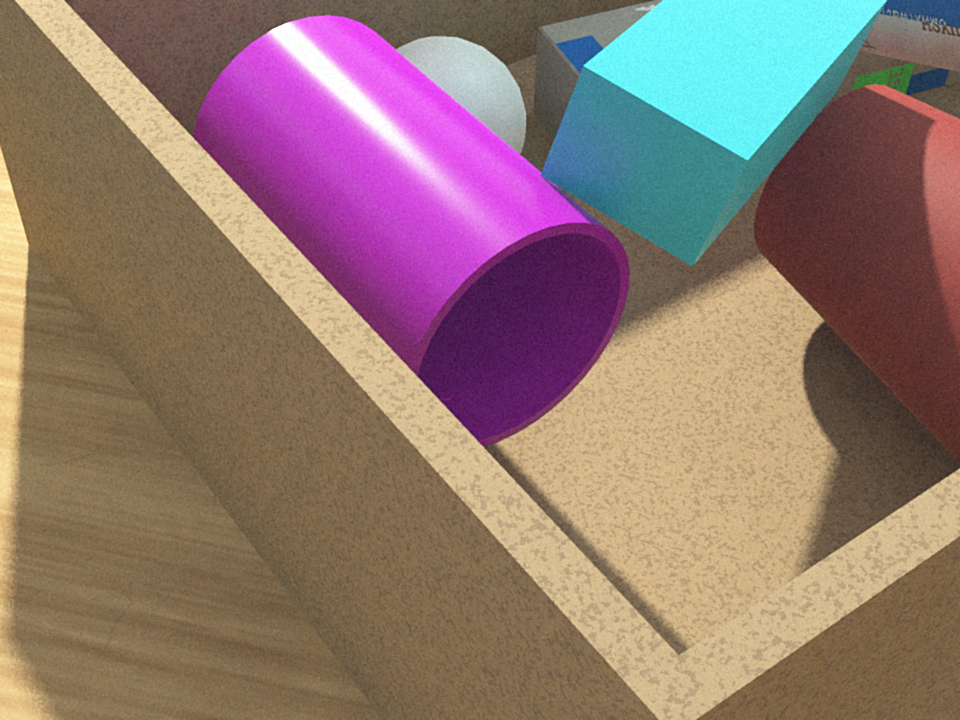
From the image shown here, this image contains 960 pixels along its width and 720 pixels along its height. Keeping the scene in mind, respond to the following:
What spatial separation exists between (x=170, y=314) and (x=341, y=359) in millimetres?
101

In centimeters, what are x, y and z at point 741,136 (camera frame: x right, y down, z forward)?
(5.9, -5.0, 31.4)

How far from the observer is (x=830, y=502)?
1.270ft

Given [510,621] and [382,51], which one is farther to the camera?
[382,51]

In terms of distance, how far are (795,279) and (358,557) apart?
16.8 centimetres

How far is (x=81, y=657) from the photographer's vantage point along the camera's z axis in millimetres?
352

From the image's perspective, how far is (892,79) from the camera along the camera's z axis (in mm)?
511

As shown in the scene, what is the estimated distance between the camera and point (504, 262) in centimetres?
38.1

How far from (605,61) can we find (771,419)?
0.14 meters

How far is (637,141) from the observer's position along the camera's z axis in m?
0.32

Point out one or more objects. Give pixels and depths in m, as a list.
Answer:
- block (701, 110): 0.317 m

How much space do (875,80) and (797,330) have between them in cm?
12.7

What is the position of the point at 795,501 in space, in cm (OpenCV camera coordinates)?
(8.8, 3.9, 38.7)

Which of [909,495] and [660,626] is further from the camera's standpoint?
[909,495]

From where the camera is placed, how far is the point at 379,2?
47.5 centimetres

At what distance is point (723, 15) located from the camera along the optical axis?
351 millimetres

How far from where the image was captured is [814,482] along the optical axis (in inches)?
15.43

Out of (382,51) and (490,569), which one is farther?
(382,51)
